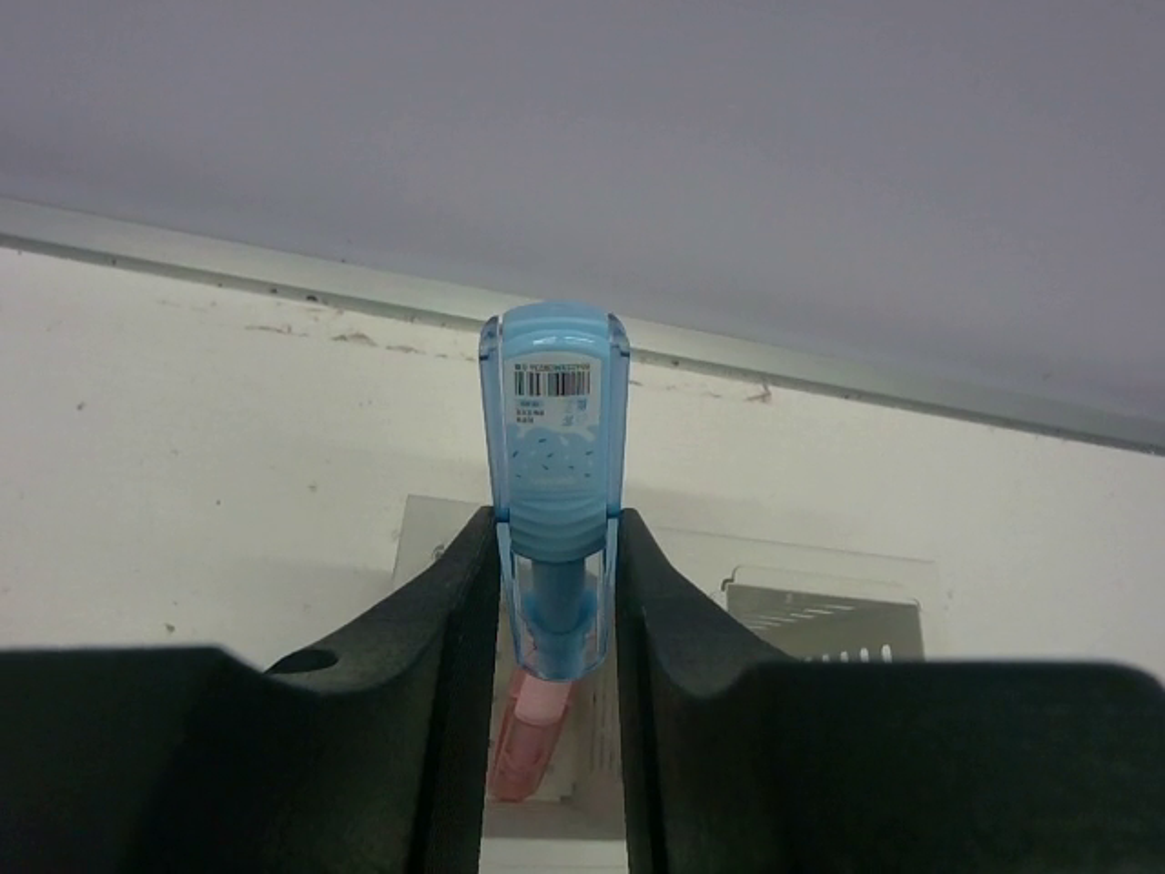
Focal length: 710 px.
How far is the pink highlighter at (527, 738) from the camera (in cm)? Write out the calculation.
Physical span ~ 1.5 cm
Opposite edges: (501, 732), (554, 745)
Span in pixels = sqrt((554 - 501)**2 + (745 - 732)**2) = 55 px
Depth = focal length * physical span / span in pixels = 710 * 1.5 / 55 = 19.4 cm
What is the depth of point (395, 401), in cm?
35.6
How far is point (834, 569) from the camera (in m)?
0.241
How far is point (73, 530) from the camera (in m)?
0.294
